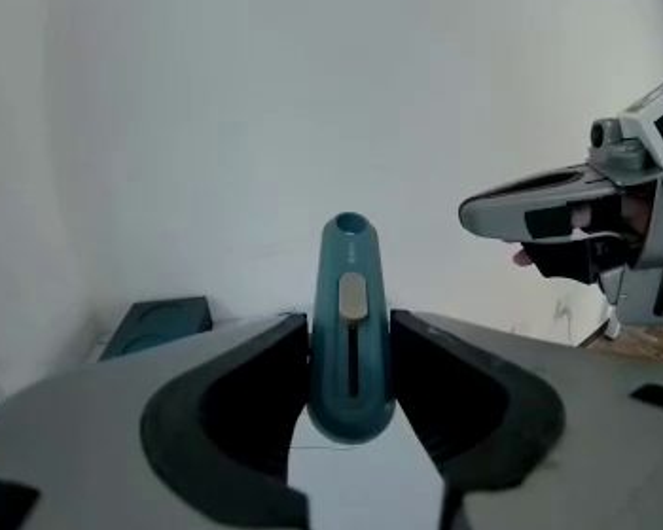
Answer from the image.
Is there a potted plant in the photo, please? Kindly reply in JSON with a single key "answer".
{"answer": "no"}
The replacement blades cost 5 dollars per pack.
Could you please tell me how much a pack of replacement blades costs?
5 dollars
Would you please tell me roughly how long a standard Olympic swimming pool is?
A standard Olympic swimming pool is 50 metres long.
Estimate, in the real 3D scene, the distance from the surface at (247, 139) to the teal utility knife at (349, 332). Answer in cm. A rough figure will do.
Close to 43 cm.
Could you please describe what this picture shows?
A gripper with black fingers holds a teal object with a beige slider in front of a plain pale wall, with a dark box-like object on the left and another gripper-like device held by a hand on the right.
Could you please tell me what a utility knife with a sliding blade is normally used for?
Cutting cardboard, tape or packaging
